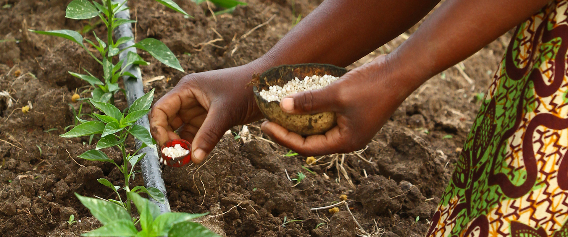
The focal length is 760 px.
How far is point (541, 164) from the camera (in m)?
0.675
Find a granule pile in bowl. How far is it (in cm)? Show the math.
Position in the image: (296, 87)
Edges: (261, 96), (338, 77)
Size in the image = sqrt((338 - 261)^2 + (96 - 77)^2) = 79 px
Physical size ≈ 8.6 cm
Distance = focal length * physical size / size in the image = 760 * 8.6 / 79 = 82.7 cm
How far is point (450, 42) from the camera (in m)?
0.705
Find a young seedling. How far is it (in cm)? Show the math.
Position in the image: (117, 138)
Edges: (109, 104), (129, 212)
Size in the image = sqrt((129 - 109)^2 + (212 - 104)^2) = 110 px
Physical size ≈ 12.2 cm
Distance = focal length * physical size / size in the image = 760 * 12.2 / 110 = 84.3 cm
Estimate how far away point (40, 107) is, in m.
1.073
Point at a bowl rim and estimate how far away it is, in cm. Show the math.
Position in the image: (293, 66)
Edges: (252, 89), (344, 68)
Size in the image = sqrt((344 - 252)^2 + (89 - 68)^2) = 94 px
Physical size ≈ 10.0 cm
Distance = focal length * physical size / size in the image = 760 * 10.0 / 94 = 80.9 cm
